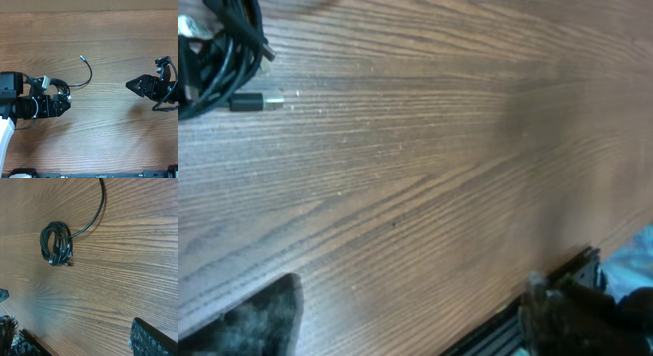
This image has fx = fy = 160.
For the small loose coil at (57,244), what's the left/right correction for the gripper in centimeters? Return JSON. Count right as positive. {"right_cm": -4.4}
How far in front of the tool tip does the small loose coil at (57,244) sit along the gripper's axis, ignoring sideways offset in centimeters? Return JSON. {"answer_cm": 30.8}
